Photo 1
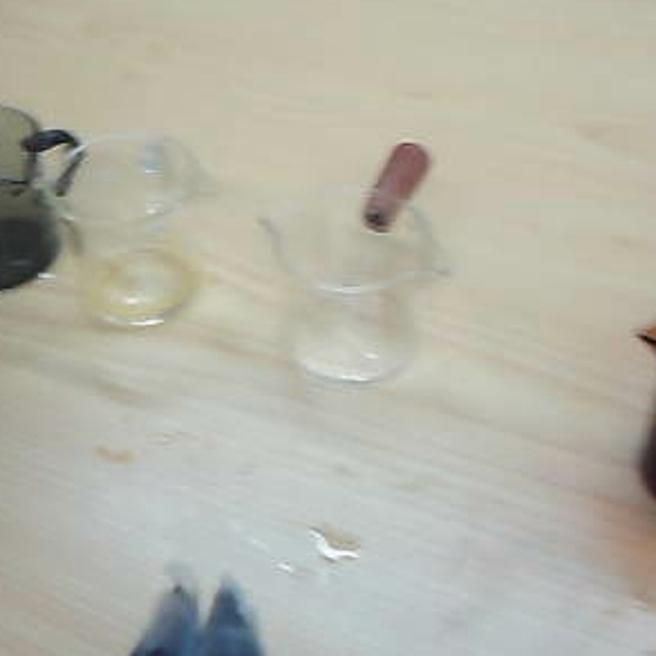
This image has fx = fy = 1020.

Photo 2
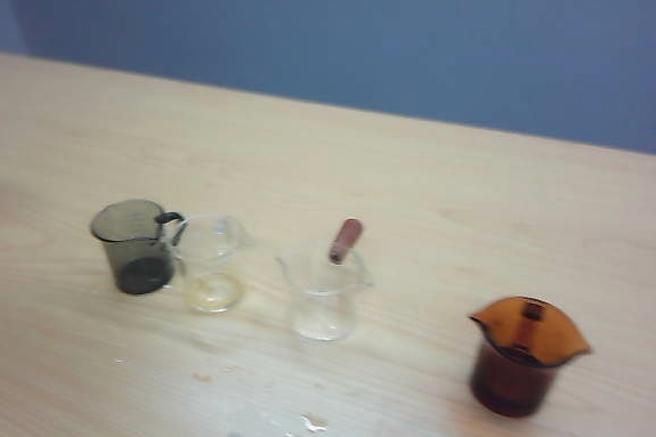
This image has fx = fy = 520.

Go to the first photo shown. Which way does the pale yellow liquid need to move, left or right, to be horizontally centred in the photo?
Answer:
right
